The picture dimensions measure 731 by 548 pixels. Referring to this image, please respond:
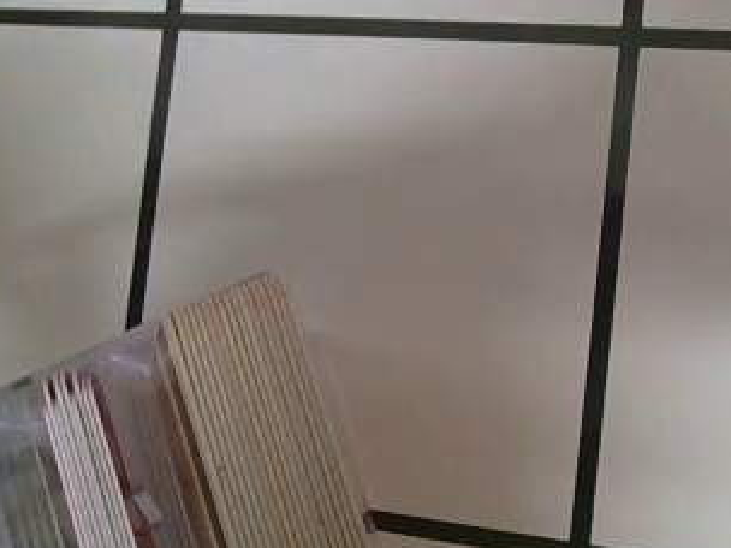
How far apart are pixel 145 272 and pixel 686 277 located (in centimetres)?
11.4

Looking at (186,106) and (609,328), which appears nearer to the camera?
(609,328)

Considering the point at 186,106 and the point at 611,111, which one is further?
the point at 186,106

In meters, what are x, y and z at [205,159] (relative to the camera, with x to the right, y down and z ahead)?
(-0.034, -0.025, 0.208)

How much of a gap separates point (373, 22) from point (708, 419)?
10.4 centimetres

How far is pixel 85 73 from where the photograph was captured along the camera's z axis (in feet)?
0.717

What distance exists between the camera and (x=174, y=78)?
0.212m

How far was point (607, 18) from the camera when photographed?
0.184 meters

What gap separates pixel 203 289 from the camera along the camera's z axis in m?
0.206

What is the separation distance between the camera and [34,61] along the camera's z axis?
22.3 centimetres

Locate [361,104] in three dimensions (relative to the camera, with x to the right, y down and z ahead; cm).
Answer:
(0.0, -3.5, 19.8)

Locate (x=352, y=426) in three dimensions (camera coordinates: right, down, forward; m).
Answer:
(-0.002, 0.031, 0.194)

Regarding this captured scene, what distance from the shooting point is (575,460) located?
17.9cm

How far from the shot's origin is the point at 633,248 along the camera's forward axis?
0.179 metres

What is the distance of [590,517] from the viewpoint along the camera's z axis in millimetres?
178

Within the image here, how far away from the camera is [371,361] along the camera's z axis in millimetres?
193

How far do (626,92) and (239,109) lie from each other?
82 mm

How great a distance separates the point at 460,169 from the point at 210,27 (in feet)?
0.213

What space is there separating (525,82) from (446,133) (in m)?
0.019

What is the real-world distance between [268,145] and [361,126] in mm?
21
